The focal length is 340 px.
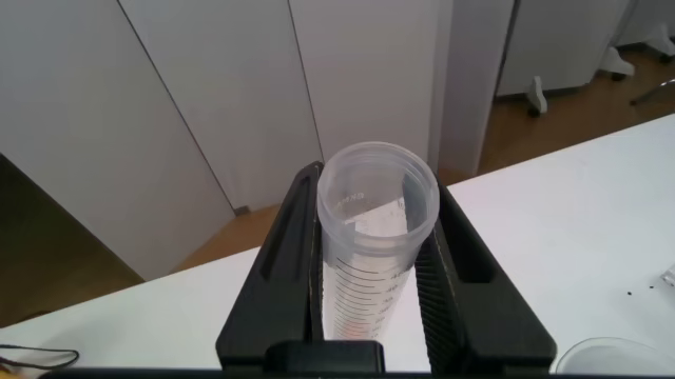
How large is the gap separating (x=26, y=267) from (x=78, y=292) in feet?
1.126

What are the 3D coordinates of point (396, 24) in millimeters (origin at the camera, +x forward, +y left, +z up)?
(792, -151, 383)

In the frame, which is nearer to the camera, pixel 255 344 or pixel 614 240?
pixel 255 344

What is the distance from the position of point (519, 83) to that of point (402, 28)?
98.0cm

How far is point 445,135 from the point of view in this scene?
4.135 feet

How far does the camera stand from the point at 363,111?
1023mm

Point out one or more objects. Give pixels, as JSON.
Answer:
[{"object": "clear graduated test tube", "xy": [375, 227]}]

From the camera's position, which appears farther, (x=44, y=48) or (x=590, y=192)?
(x=44, y=48)

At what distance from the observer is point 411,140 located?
101.0cm

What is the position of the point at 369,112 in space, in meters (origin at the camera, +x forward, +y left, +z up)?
(1.012, -0.114, 0.227)

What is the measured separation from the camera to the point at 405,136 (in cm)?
101.1

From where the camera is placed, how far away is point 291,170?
1.281 m

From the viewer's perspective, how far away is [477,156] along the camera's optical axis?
50.00 inches

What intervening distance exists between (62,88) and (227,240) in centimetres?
72.1

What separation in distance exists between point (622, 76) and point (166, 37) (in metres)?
1.922

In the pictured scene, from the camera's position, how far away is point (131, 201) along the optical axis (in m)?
1.021

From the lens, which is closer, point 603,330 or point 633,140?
point 603,330

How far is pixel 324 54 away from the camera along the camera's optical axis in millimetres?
946
